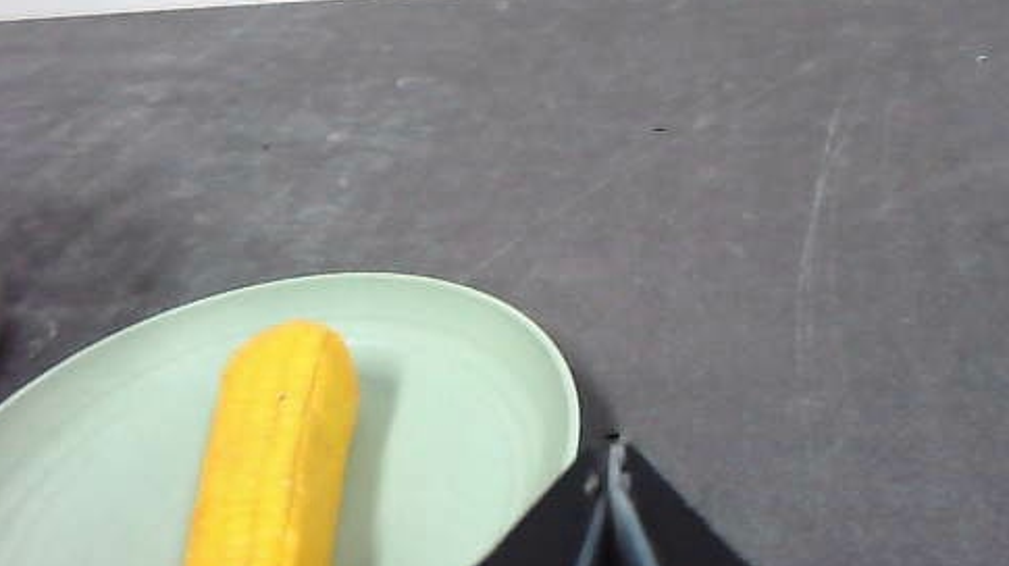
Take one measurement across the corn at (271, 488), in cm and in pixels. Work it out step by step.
Actual size ≈ 3.8 cm
Endpoints: (201, 478), (339, 498)
Apparent size = √((339 − 201)² + (498 − 478)²) = 139 px
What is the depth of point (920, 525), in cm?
27.1
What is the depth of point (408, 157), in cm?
51.4
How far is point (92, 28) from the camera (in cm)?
77.7
